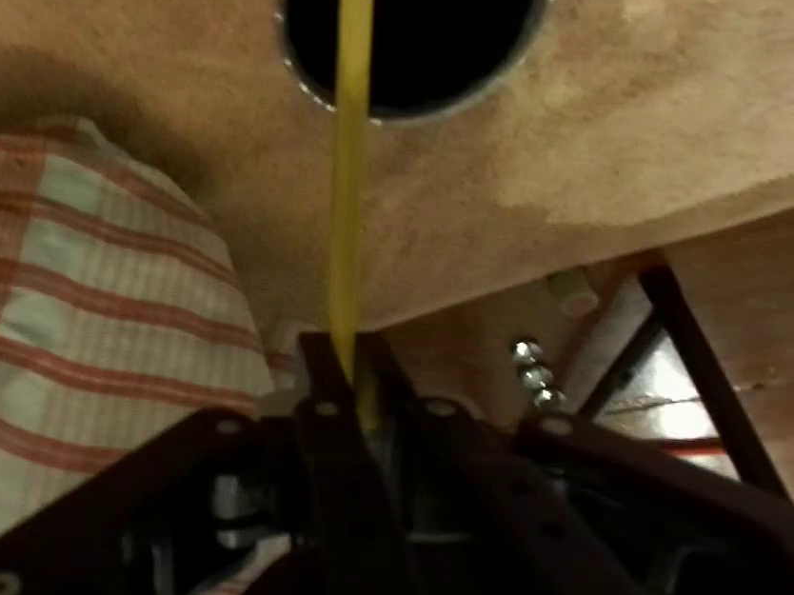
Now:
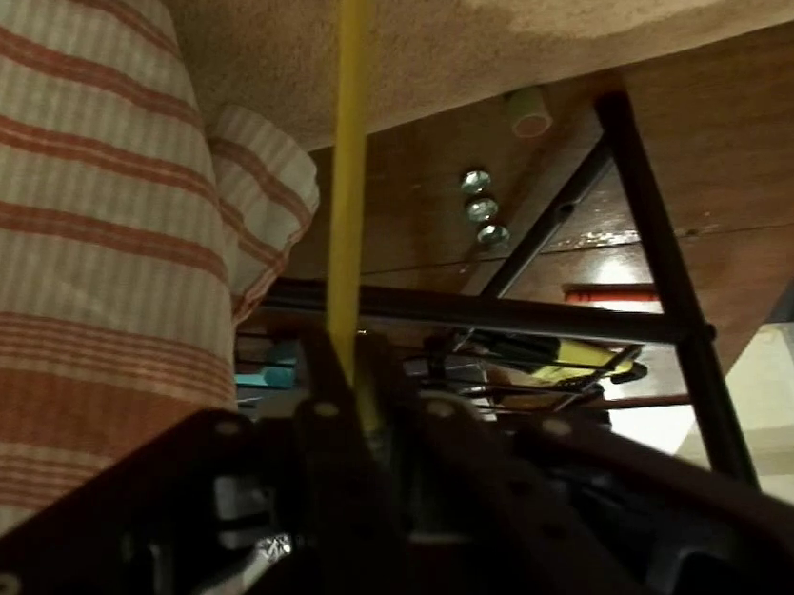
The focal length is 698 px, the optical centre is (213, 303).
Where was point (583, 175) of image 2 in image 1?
[638, 345]
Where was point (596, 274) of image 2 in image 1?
[662, 430]
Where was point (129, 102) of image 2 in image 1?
[194, 336]
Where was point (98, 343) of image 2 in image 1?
hidden
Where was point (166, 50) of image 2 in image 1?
[224, 281]
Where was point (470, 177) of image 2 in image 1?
[521, 348]
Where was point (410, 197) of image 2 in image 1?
[463, 369]
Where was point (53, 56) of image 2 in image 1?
[123, 302]
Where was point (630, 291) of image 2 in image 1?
[698, 445]
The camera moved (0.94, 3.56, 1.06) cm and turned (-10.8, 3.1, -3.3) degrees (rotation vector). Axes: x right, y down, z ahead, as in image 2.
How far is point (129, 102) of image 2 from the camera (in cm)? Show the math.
Same point in image 1: (194, 336)
Lens distortion: small
Corrected for the turn = (194, 336) rotated by (10.8, -3.1, 3.3) degrees = (158, 201)
Parallax in y = 201 - 102 = 99 px
Pixels from centre = 201 - 303 = -102 px
Depth = (focal length × move down - pixels from centre × move ahead) / parallax = (698 × 3.56 - (-102) × 1.06) / 99 = (2484.88 - (-108.12)) / 99 = 2593 / 99 = 26.2 cm
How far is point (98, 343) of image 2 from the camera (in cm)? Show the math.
Same point in image 1: hidden, so can't triangulate
Depth ≈ 23.3 cm
